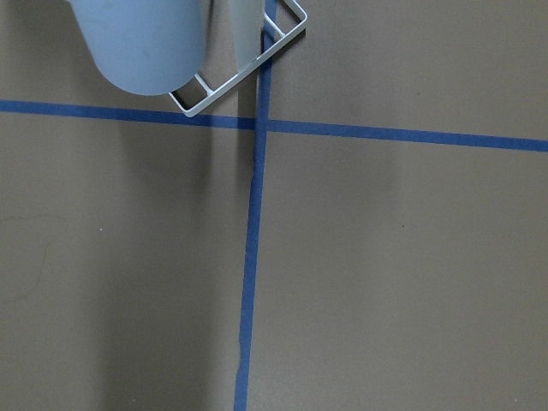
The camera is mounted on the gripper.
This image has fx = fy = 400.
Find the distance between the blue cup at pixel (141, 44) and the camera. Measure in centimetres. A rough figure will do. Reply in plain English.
I'd say 22 cm.
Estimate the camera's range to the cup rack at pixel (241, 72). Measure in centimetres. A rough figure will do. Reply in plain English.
33 cm, roughly.
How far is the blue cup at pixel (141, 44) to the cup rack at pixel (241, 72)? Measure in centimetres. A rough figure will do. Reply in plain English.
Straight line: 12 cm.
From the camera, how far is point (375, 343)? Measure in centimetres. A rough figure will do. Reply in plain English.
I'd estimate 33 cm.
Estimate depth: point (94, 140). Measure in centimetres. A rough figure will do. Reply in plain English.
Somewhere near 33 cm.
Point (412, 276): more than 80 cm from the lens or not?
no
